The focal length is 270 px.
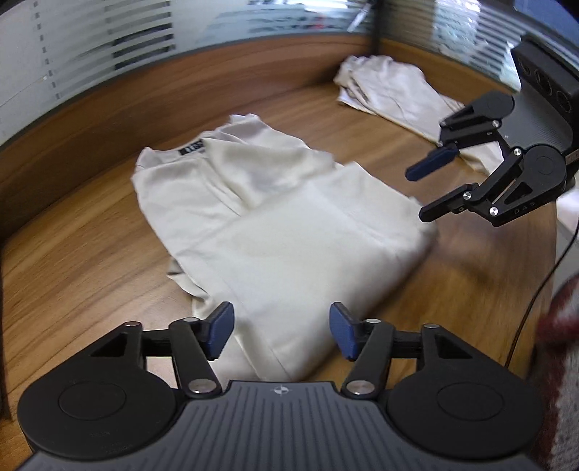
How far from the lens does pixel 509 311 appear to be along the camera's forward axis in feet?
0.688

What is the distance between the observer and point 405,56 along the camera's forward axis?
53.1cm

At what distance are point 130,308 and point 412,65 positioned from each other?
747 millimetres

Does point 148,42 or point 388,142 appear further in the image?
point 388,142

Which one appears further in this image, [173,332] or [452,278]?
[452,278]

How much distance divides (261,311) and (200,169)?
0.220 meters

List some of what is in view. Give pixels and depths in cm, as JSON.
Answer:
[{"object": "black neck label", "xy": [191, 148], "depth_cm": 35.7}, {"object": "wooden table", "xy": [72, 235], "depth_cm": 27.6}, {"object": "cream shirt", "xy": [282, 232], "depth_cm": 23.4}]

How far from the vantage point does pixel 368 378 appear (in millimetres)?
64

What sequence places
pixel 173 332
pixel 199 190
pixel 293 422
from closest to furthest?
1. pixel 293 422
2. pixel 173 332
3. pixel 199 190

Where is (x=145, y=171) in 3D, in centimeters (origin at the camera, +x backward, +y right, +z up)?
(-31.3, -18.8, 9.9)

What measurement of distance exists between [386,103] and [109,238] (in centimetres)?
53.0

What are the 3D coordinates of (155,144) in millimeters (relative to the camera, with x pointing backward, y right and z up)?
(-368, -207, 161)

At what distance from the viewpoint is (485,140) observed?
17.5cm

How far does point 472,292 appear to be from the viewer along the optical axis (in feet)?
0.740

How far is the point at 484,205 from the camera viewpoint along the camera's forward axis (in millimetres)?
175

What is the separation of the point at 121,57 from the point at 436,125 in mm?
553

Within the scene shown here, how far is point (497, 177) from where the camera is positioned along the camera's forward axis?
0.534 feet

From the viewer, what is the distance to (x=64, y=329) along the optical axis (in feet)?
0.653
